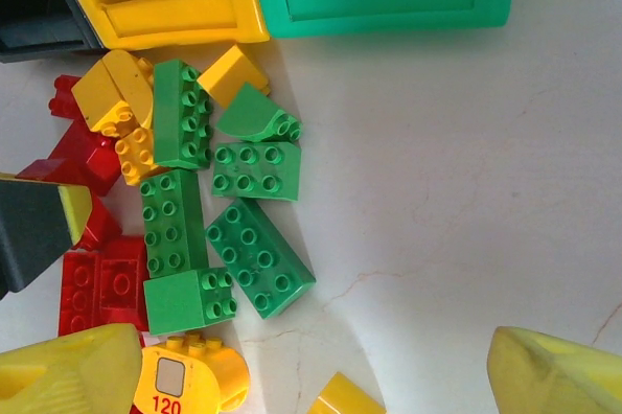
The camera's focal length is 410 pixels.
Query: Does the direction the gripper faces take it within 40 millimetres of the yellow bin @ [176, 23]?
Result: no
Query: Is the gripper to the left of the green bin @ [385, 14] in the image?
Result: yes
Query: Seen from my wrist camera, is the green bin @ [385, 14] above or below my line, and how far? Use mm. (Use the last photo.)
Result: up 63
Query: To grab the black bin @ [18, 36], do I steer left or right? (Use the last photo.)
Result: left
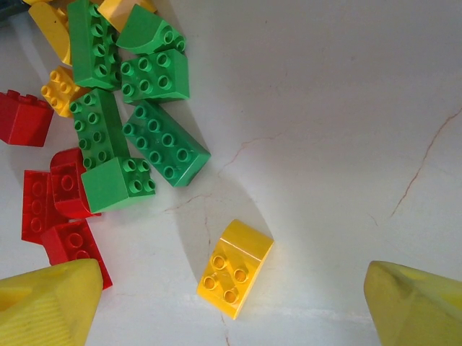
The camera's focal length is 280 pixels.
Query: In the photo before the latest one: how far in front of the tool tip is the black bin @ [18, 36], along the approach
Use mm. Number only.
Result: 249
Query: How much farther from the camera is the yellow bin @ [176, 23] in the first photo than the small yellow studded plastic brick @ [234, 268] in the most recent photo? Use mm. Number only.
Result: 60
